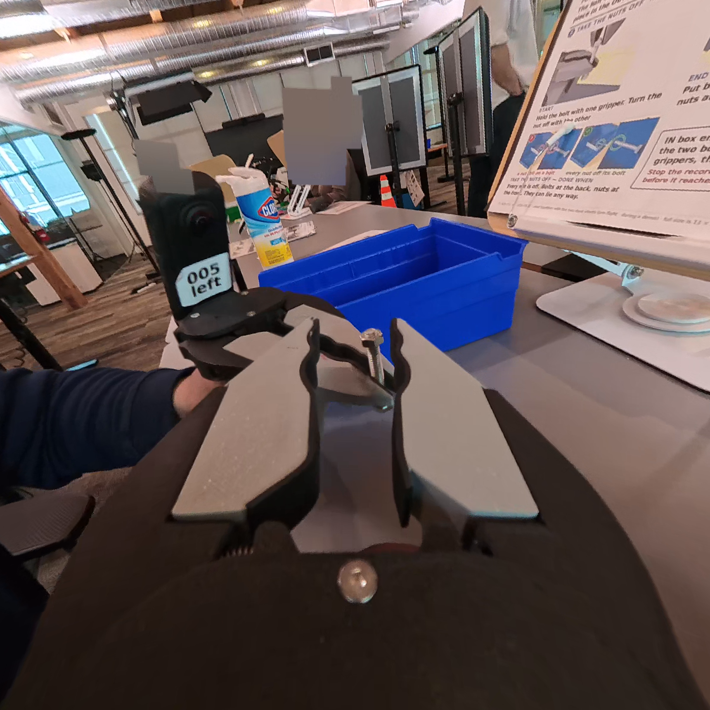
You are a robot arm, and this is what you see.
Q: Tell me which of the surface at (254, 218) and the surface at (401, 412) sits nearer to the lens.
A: The surface at (401, 412).
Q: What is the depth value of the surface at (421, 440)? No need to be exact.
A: 8 centimeters.
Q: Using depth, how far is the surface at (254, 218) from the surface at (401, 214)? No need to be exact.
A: 49 centimeters.
